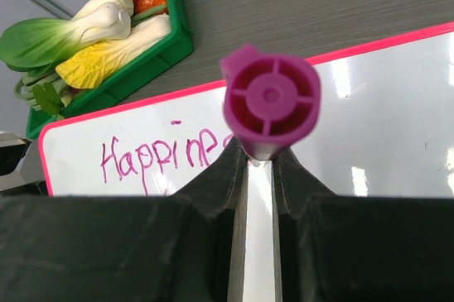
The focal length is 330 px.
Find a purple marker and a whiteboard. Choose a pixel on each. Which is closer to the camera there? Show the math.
Purple marker: pixel (271, 108), depth ~ 5.2 cm
Whiteboard: pixel (426, 119), depth ~ 19.2 cm
Compare the depths: 5.2 < 19.2
Closer: purple marker
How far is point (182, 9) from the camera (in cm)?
61.3
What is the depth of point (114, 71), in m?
0.540
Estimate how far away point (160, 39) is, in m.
0.526
